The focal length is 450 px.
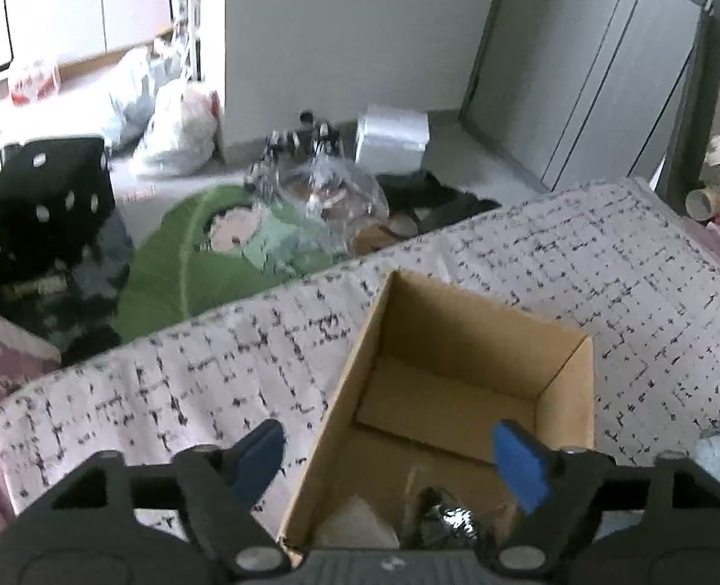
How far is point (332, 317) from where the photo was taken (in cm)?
37.2

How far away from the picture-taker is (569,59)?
1.107 m

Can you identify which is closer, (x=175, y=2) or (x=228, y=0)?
(x=228, y=0)

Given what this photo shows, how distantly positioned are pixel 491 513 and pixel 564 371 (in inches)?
4.52

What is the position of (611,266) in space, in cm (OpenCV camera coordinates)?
(29.1, -3.4, 46.4)

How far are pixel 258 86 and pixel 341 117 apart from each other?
1.007 feet

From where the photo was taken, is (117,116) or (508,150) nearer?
(117,116)

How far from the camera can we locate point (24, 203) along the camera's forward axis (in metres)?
0.765

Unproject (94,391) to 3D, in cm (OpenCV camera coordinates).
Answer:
(-20.4, 7.2, 29.4)

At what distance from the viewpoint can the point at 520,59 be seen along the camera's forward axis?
126.3cm

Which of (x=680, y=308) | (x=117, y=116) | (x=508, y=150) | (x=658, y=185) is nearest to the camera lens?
(x=680, y=308)

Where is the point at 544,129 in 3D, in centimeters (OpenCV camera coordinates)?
(58.1, -53.1, 128.7)

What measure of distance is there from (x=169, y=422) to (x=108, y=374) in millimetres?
67

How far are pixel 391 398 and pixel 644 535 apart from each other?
0.912 feet

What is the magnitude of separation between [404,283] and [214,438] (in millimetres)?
171

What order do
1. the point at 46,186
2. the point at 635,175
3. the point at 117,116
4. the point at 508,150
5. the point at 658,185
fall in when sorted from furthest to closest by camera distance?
the point at 508,150 → the point at 117,116 → the point at 635,175 → the point at 46,186 → the point at 658,185

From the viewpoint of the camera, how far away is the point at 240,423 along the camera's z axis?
0.990ft

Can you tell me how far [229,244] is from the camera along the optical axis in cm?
103.4

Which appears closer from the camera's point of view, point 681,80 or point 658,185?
point 658,185

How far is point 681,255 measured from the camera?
1.614 ft

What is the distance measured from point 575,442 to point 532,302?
193mm

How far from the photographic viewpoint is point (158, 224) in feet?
3.482

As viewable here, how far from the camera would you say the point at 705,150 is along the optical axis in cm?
59.6
